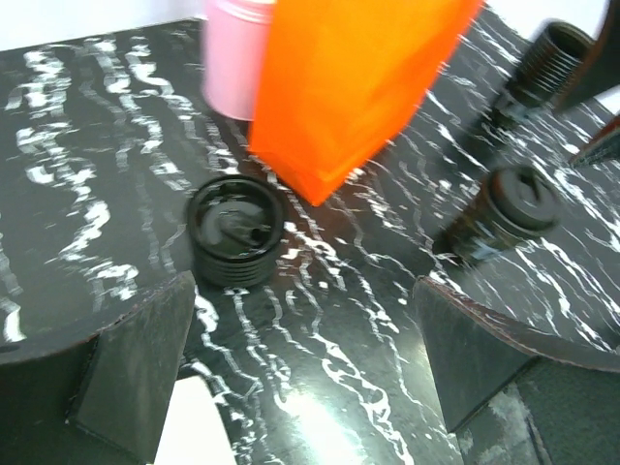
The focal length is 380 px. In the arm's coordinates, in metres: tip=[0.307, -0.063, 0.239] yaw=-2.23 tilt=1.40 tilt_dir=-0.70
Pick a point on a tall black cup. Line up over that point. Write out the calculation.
Tall black cup: pixel (513, 210)
Where the gripper would land: (255, 381)
Error right in the image ≈ 0.228 m
Error up in the image ≈ 0.148 m
Image right, in the arm's axes = (cos(yaw), sin(yaw)) = (cos(-2.23), sin(-2.23)) = (-0.612, -0.790)
Image up, in the arm's axes = (-sin(yaw), cos(yaw)) = (0.790, -0.612)
Move = error right × image right + error up × image up = 0.228 × (-0.612, -0.790) + 0.148 × (0.790, -0.612) = (-0.023, -0.271) m
Target = tip + move = (0.307, -0.063) + (-0.023, -0.271) = (0.284, -0.334) m
Distance to move = √((-0.023)² + (-0.271)²) = 0.272 m
Lined up to begin with (within 0.02 m)? 0.272 ≥ 0.02, so no
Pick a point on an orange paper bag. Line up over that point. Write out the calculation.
Orange paper bag: pixel (350, 68)
Where the gripper would land: (255, 381)
Error right in the image ≈ 0.041 m
Error up in the image ≈ 0.204 m
Image right, in the arm's axes = (cos(yaw), sin(yaw)) = (cos(-2.23), sin(-2.23)) = (-0.612, -0.790)
Image up, in the arm's axes = (-sin(yaw), cos(yaw)) = (0.790, -0.612)
Move = error right × image right + error up × image up = 0.041 × (-0.612, -0.790) + 0.204 × (0.790, -0.612) = (0.136, -0.157) m
Target = tip + move = (0.307, -0.063) + (0.136, -0.157) = (0.443, -0.220) m
Distance to move = √(0.136² + (-0.157)²) = 0.208 m
Lined up to begin with (within 0.02 m)? 0.208 ≥ 0.02, so no
